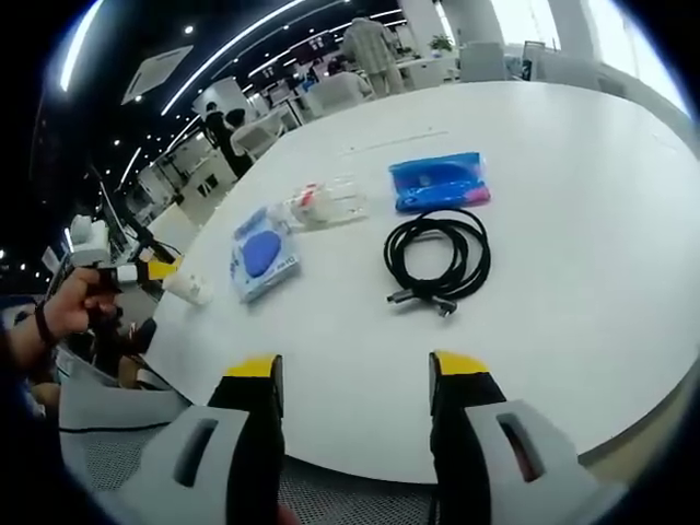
The point at (x=166, y=235) is at a depth of 1.46 metres.
The camera sees the point at (x=500, y=376) at a depth of 0.14 metres.
The distance between the lens and the point at (x=273, y=73) is 2.44 metres.
From the point at (x=166, y=235) to the point at (x=273, y=73) it is 2.75 metres.
Checking the point at (x=469, y=252) against the point at (x=430, y=345), the farther from the camera turns out to be the point at (x=469, y=252).
Looking at the point at (x=219, y=224) and the point at (x=490, y=196), the camera sits closer to the point at (x=490, y=196).
The vector from the point at (x=500, y=376) to the point at (x=430, y=345) has a length of 0.07 metres.
